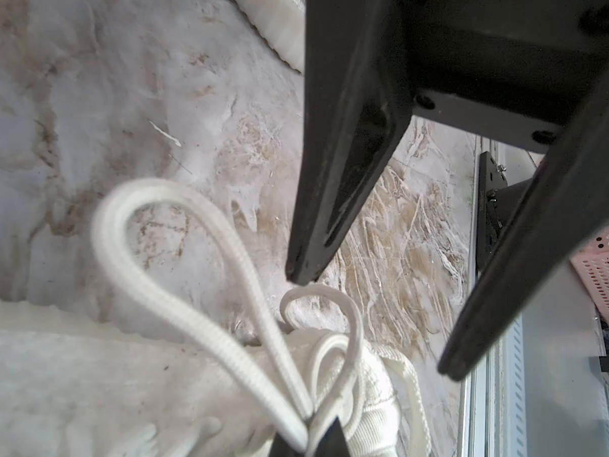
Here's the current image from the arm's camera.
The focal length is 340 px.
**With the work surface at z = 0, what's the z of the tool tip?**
3.1 inches.

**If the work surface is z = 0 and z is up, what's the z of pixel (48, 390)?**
1.7 inches.

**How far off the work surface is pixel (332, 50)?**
4.6 inches.

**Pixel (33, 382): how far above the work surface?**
1.7 inches.

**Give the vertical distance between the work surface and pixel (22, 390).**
1.7 inches.

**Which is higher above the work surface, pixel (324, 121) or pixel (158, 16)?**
Pixel (324, 121).

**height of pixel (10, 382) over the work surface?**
1.6 inches.

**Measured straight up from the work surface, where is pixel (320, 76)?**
4.4 inches.

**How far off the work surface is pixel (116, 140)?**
0.0 inches.

